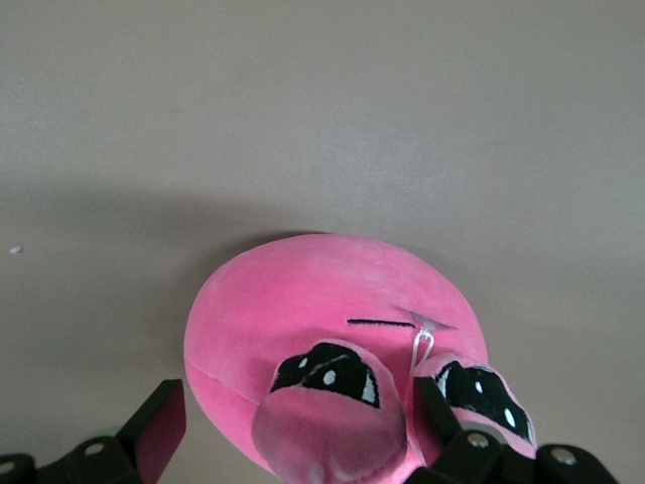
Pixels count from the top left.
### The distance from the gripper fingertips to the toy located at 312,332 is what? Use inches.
1.0 inches

